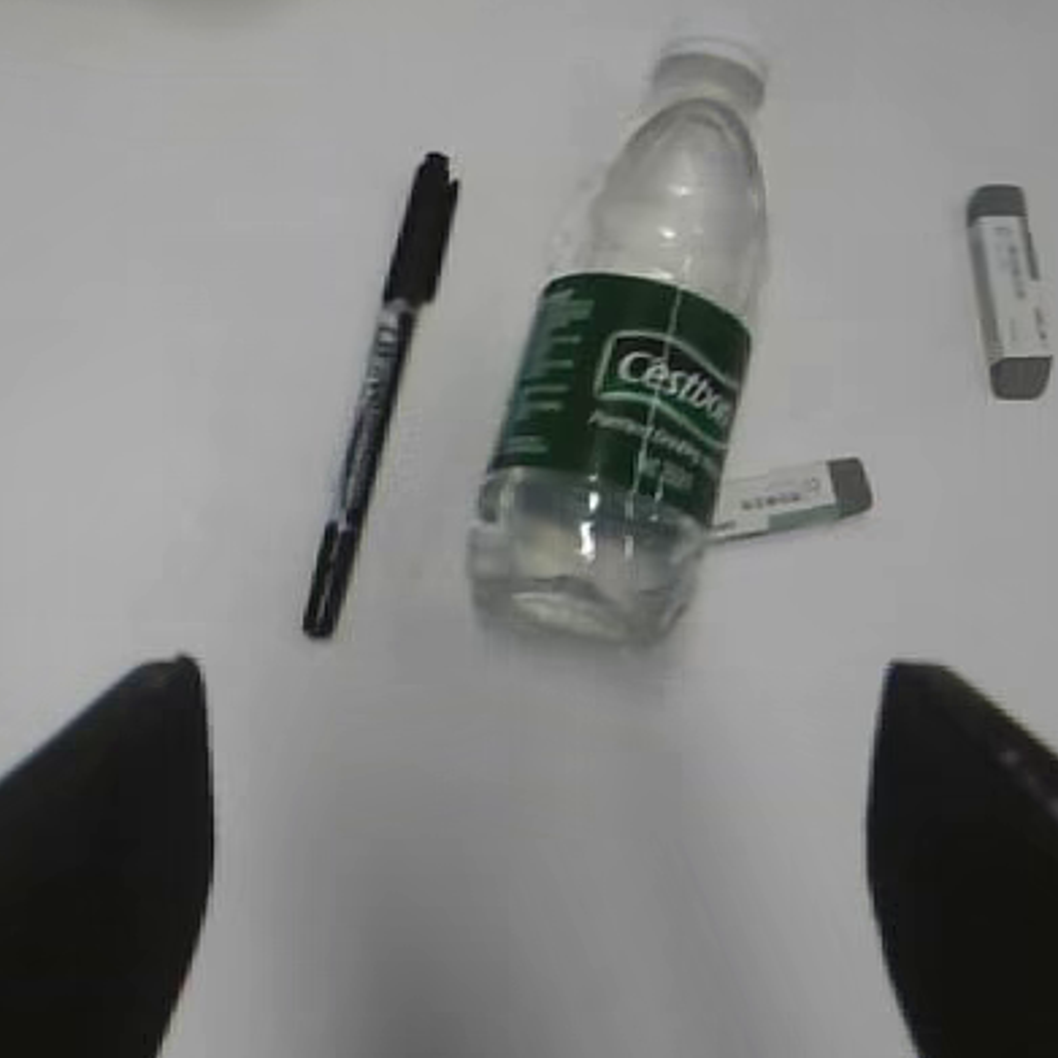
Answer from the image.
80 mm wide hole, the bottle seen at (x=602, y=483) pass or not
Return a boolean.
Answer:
True
